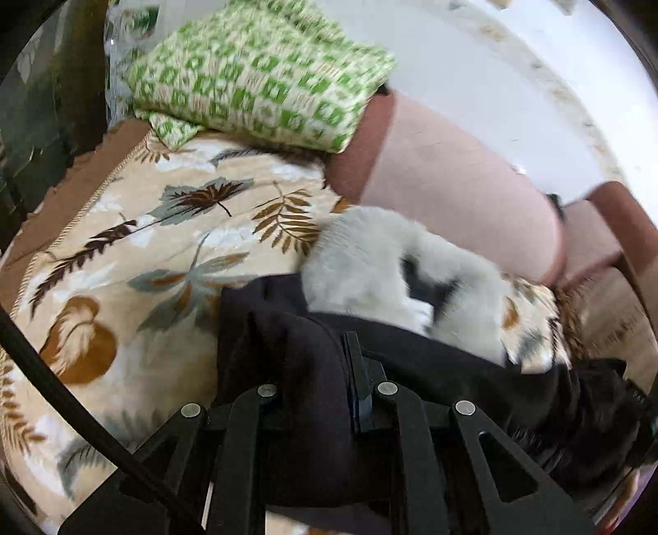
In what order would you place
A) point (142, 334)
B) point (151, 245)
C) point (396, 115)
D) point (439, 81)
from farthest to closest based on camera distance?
1. point (439, 81)
2. point (396, 115)
3. point (151, 245)
4. point (142, 334)

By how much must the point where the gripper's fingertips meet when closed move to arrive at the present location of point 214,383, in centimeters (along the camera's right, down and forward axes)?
(-11.4, 7.5, 8.7)

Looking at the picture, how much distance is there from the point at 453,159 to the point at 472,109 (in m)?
0.281

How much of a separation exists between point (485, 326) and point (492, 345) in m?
0.030

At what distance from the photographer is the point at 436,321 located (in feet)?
1.071

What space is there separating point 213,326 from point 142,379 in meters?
0.103

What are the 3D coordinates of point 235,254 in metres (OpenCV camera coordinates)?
(-0.123, -0.025, 0.316)

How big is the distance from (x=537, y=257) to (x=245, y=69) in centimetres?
80.3

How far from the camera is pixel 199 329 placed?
244mm

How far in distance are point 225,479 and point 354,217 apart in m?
0.294

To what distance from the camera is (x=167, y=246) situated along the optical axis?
0.936 feet

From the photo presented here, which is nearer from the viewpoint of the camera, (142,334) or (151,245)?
(142,334)

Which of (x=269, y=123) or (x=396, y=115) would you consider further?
(x=396, y=115)

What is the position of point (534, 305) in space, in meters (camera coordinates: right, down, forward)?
(0.567, 0.086, 0.520)

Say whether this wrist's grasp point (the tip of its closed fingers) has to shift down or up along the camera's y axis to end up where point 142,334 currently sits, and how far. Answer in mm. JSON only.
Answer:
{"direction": "down", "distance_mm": 30}

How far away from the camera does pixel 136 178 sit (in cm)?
32.2

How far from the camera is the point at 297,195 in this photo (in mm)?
413

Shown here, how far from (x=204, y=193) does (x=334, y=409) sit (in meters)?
0.378

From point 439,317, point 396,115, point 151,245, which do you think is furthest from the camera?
point 396,115

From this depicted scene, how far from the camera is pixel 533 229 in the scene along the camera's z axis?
497 millimetres

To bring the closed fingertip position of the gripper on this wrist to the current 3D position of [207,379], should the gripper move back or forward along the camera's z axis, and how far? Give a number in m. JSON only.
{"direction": "forward", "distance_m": 0.086}

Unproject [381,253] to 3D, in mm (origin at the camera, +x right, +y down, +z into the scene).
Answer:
(62, -25, 292)

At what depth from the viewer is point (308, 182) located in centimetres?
44.4

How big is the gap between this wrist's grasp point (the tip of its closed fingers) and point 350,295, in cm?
14.3

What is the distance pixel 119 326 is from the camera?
0.665 feet

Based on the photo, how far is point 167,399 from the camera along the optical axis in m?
0.187

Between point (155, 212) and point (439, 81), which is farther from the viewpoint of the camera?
point (439, 81)
